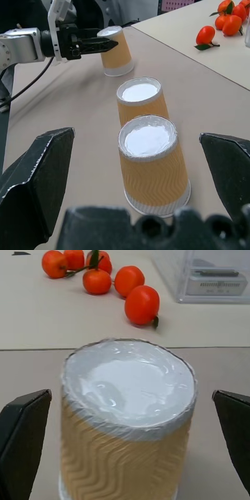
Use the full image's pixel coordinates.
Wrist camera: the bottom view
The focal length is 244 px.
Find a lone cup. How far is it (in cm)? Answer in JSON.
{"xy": [127, 426], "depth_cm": 7.9}
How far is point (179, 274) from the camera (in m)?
0.332
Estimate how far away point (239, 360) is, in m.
0.247
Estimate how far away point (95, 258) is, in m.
0.355
